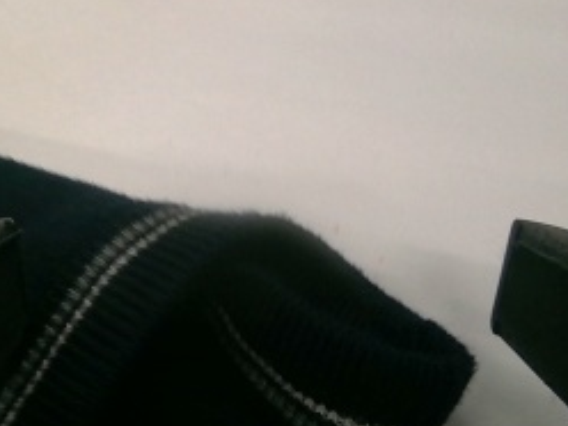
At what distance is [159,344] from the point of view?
98mm

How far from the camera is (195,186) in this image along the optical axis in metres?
0.155

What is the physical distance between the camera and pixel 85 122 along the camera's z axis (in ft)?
0.563

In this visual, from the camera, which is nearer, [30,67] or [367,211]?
[367,211]

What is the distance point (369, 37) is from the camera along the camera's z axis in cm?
18.9

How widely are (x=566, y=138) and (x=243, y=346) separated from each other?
0.120m

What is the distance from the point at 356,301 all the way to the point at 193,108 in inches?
3.89

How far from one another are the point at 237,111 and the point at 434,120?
64 mm

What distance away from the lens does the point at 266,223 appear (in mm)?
107

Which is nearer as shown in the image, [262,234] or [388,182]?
[262,234]

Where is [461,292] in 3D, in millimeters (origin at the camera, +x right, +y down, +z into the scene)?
(45, 20, 134)

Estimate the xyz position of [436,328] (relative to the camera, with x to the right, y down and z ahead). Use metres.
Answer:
(0.029, 0.023, 0.102)

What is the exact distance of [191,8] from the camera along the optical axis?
0.676 feet

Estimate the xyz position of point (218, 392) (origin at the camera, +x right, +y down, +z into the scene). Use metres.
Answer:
(-0.013, 0.036, 0.099)

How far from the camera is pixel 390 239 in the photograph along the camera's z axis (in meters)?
0.143

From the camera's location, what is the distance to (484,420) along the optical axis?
0.122 metres

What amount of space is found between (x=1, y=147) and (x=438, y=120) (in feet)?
0.488

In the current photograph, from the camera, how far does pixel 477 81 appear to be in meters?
0.174

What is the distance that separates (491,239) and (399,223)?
0.024m

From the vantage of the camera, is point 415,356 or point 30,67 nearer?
point 415,356

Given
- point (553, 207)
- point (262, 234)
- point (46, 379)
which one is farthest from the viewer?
point (553, 207)

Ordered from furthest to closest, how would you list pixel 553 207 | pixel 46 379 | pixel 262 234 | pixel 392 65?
1. pixel 392 65
2. pixel 553 207
3. pixel 262 234
4. pixel 46 379

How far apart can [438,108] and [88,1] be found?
0.510 ft
